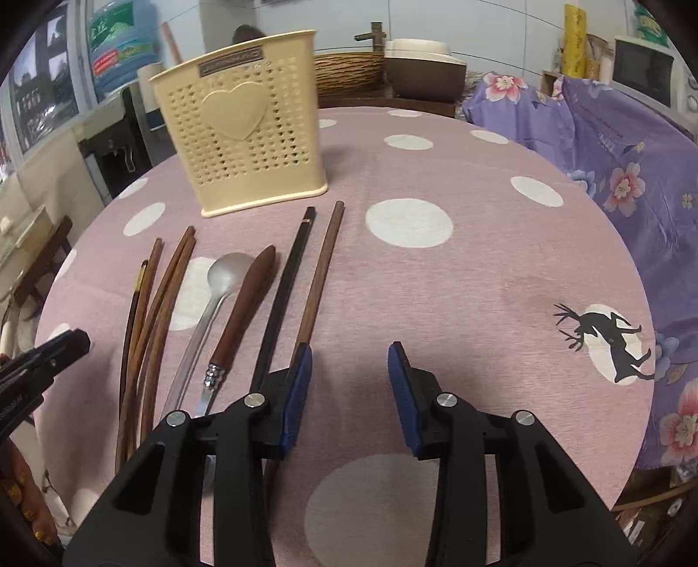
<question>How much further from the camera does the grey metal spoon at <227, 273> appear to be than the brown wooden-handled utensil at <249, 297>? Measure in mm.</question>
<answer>25</answer>
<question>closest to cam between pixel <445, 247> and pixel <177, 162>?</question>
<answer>pixel <445, 247></answer>
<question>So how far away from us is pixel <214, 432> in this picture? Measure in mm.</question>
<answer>62</answer>
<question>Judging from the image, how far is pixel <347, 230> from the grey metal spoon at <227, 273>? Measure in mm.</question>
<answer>96</answer>
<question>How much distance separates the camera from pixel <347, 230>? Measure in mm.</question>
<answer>206</answer>
